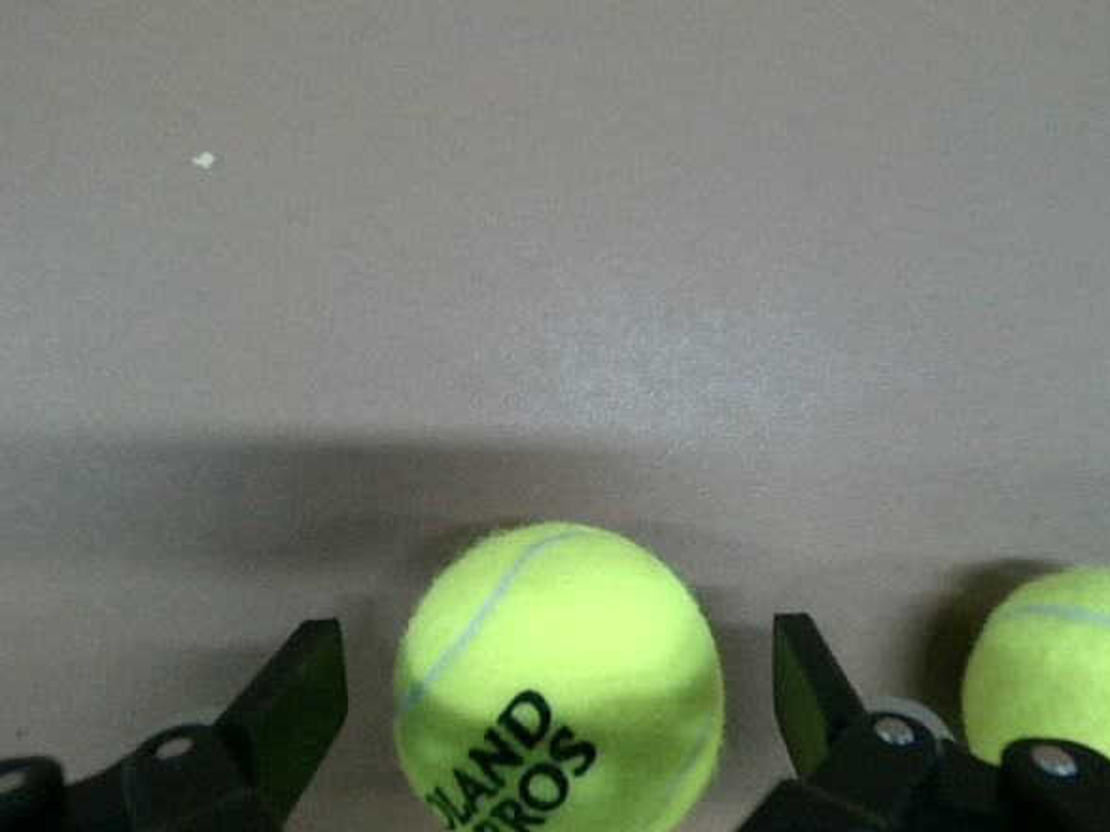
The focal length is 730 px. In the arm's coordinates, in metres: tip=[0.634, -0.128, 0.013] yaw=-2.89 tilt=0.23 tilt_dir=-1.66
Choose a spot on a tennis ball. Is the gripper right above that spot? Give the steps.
Tennis ball: pixel (558, 674)
Spot straight below the gripper: (561, 647)
Offset right in the image ~ -0.001 m
Offset up in the image ~ 0.005 m (measured parallel to the ground, though from here the point appears below the landing spot)
Image right, in the arm's axes = (cos(yaw), sin(yaw)) = (cos(-2.89), sin(-2.89)) = (-0.969, -0.249)
Image up, in the arm's axes = (-sin(yaw), cos(yaw)) = (0.249, -0.969)
Move = offset right * image right + offset up * image up = -0.001 * (-0.969, -0.249) + 0.005 * (0.249, -0.969) = (0.002, -0.005) m
New position = tip + move = (0.634, -0.128) + (0.002, -0.005) = (0.636, -0.133) m
Length of the move = sqrt(0.002**2 + (-0.005)**2) = 0.005 m
Lined up (within 0.02 m)? 0.005 < 0.02, so yes
